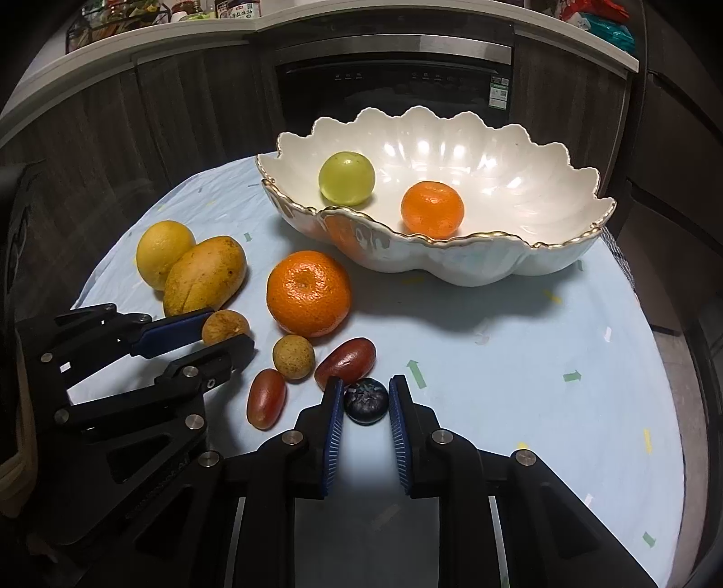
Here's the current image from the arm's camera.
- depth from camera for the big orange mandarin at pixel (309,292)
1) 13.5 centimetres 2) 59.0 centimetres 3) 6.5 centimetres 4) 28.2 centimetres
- 1
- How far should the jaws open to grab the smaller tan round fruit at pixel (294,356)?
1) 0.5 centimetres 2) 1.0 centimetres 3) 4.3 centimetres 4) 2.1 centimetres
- 4
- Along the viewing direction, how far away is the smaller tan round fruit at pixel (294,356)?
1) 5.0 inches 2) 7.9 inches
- 1
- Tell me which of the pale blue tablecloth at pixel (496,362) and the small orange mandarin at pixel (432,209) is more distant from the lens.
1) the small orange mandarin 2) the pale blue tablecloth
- 1
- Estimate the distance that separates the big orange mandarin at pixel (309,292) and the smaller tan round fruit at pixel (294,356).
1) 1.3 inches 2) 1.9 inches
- 1
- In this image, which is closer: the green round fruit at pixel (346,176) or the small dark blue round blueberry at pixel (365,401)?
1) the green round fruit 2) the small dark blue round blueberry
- 2
